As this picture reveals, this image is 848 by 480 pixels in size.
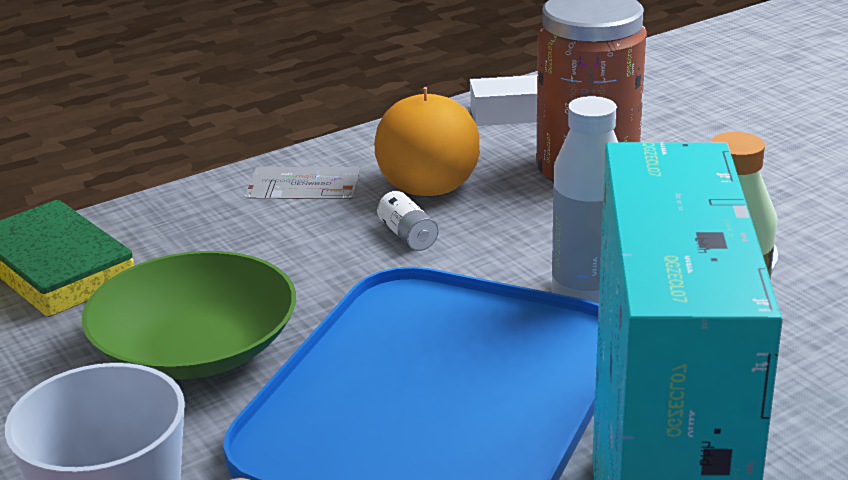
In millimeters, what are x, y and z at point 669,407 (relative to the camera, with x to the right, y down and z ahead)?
(101, 69, 549)

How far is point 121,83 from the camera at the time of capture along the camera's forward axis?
3.36 meters

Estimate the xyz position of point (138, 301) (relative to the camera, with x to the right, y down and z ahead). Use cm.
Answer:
(-19.2, 4.1, 89.7)

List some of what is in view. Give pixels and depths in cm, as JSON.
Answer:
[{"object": "bottle", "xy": [581, 198], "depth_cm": 86.0}, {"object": "bowl", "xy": [190, 312], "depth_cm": 90.5}]

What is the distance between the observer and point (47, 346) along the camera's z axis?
2.894 feet

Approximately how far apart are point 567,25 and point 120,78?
101.04 inches

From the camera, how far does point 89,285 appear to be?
0.92m

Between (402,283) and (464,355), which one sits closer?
(464,355)

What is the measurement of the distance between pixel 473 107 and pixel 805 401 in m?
0.46

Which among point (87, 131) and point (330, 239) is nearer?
point (330, 239)

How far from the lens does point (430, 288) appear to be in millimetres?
925

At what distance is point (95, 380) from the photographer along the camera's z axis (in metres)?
0.72

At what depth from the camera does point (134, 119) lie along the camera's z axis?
10.387 feet

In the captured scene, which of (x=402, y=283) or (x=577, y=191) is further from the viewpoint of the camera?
(x=402, y=283)

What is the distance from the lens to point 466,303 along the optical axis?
907 millimetres

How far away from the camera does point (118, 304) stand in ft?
2.91

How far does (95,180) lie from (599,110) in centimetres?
221.0

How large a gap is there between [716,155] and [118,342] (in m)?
0.41
